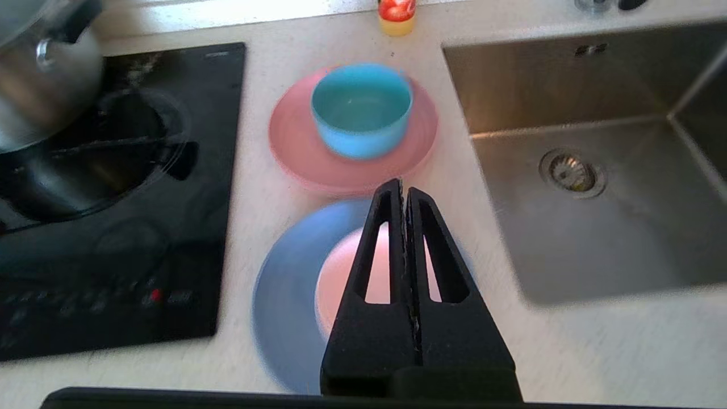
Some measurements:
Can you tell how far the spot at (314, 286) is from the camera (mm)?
The spot at (314, 286) sits about 377mm away.
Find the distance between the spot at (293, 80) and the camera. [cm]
The depth is 55.5cm.
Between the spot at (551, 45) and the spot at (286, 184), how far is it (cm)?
Roughly 48.0cm in a straight line.
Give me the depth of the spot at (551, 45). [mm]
Close to 591mm.
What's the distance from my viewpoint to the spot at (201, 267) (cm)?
39.9cm.
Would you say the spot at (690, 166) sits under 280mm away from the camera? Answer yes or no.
No
